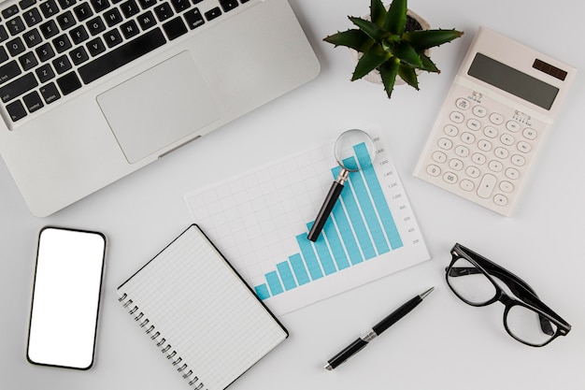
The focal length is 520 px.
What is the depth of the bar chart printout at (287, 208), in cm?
82.5
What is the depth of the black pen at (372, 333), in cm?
81.0
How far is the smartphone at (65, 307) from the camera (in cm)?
82.4
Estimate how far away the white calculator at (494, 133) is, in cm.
80.3
